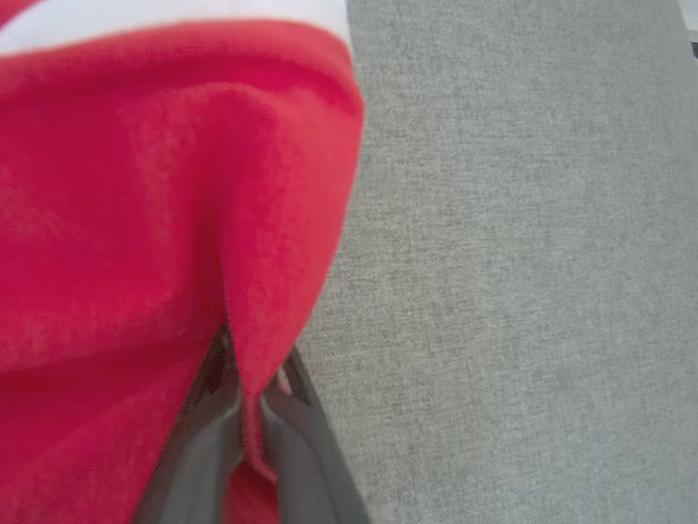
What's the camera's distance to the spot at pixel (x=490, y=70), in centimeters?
18.2 cm
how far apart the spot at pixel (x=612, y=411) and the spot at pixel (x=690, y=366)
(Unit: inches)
1.8 in
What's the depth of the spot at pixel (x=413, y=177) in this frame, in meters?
0.155 m
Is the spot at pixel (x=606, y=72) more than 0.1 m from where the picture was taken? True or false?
True
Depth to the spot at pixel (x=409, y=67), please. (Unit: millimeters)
166 mm
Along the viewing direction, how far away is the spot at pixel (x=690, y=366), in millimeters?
189 mm
